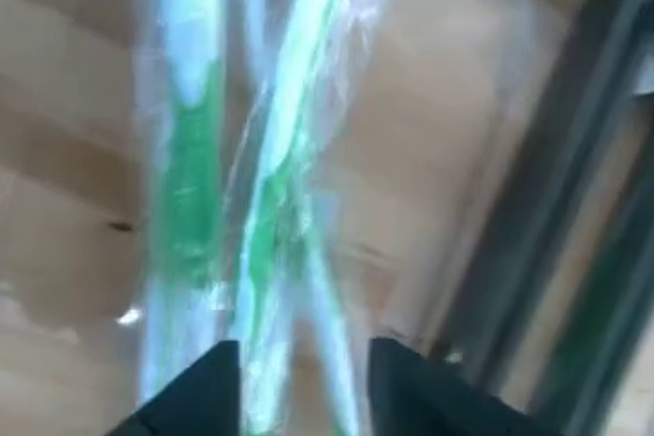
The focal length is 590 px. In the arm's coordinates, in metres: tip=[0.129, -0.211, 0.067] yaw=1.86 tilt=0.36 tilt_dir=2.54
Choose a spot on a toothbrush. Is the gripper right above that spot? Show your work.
Toothbrush: pixel (193, 310)
Where the gripper would land: (234, 295)
Error right in the image ≈ -0.013 m
Error up in the image ≈ -0.004 m
Image right, in the arm's axes = (cos(yaw), sin(yaw)) = (cos(1.86), sin(1.86)) = (-0.285, 0.958)
Image up, in the arm's axes = (-sin(yaw), cos(yaw)) = (-0.958, -0.285)
Move = error right × image right + error up × image up = -0.013 × (-0.285, 0.958) + (-0.004) × (-0.958, -0.285) = (0.008, -0.011) m
Target = tip + move = (0.129, -0.211) + (0.008, -0.011) = (0.137, -0.222) m
Length of the move = √(0.008² + (-0.011)²) = 0.014 m
Lined up (within 0.02 m)? 0.014 < 0.02, so yes
